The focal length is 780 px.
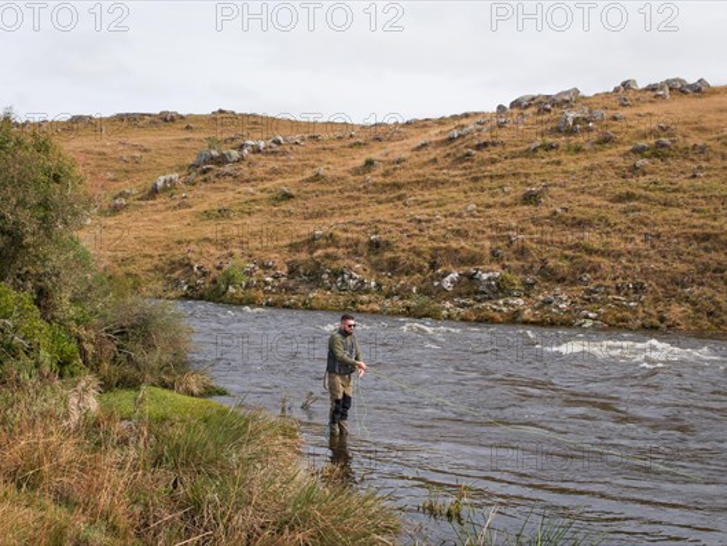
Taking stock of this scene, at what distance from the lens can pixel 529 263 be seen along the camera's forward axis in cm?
3773

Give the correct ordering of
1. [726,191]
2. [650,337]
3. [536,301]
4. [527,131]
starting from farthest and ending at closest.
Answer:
[527,131], [726,191], [536,301], [650,337]

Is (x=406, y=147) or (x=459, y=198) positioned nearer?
(x=459, y=198)

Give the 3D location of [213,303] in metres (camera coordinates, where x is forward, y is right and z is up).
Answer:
(37.73, -7.30, -1.47)

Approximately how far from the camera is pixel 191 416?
12486 mm

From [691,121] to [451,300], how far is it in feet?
99.1

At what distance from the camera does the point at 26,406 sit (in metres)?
9.66

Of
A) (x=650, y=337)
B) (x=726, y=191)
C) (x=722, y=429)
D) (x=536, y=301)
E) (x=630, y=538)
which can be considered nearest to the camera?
(x=630, y=538)

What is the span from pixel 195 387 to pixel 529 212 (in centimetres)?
3053

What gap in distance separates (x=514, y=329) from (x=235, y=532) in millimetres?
24246

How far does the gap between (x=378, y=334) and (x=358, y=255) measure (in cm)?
1376

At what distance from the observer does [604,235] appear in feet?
130

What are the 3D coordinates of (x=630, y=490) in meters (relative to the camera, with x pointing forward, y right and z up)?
(12.83, 4.38, -3.56)

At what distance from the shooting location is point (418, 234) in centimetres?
4303

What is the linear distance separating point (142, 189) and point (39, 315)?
59872 millimetres

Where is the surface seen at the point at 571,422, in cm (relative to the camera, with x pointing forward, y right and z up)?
(1722, 458, -330)

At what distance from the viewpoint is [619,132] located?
186 ft

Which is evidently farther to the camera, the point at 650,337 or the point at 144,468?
the point at 650,337

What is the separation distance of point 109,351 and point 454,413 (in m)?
7.79

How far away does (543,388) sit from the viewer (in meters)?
20.6

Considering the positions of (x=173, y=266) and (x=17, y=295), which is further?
(x=173, y=266)

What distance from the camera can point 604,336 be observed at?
28.7 meters

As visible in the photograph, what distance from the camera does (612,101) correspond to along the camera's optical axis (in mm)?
66994
